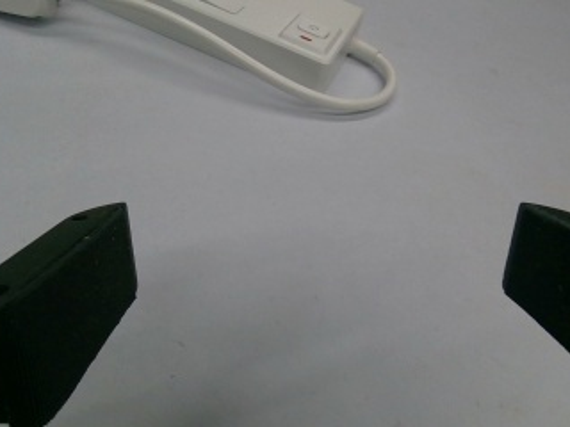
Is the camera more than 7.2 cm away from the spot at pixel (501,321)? yes
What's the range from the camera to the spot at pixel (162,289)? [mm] 141 mm
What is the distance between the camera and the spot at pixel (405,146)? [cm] 22 cm
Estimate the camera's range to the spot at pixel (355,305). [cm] 15 cm
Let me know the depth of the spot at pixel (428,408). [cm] 13 cm
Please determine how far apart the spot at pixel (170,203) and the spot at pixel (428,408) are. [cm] 13 cm
